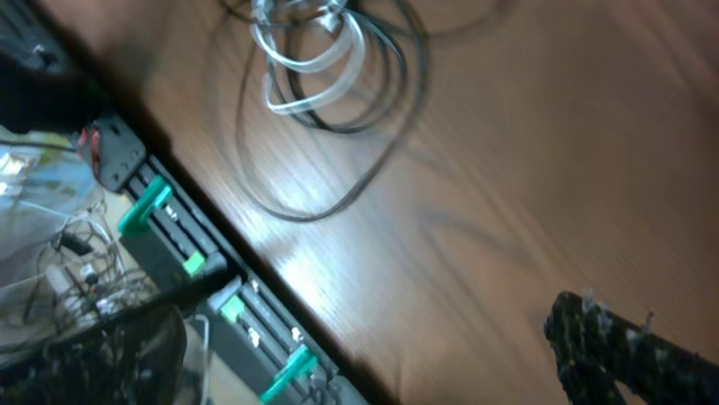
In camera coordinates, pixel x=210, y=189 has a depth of 0.398 m.
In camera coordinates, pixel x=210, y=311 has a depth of 0.390 m.
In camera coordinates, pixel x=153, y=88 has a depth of 0.403 m.
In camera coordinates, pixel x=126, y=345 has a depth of 0.073 m.
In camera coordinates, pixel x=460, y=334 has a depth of 0.351 m.
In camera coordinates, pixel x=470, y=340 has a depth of 0.349 m.
